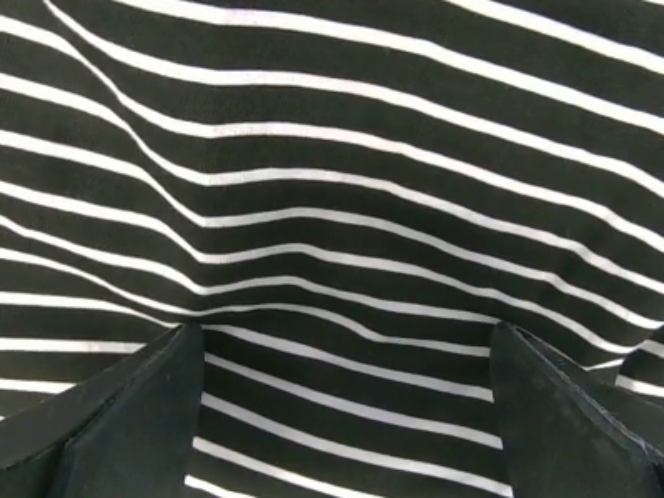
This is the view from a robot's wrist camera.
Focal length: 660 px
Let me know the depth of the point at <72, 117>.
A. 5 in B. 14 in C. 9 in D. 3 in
A
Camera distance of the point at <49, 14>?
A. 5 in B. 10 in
A
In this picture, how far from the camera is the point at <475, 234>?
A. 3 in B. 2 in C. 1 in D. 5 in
D
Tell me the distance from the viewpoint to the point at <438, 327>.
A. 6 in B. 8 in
A
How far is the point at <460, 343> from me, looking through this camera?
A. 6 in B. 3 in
A
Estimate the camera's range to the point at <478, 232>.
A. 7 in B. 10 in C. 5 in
C
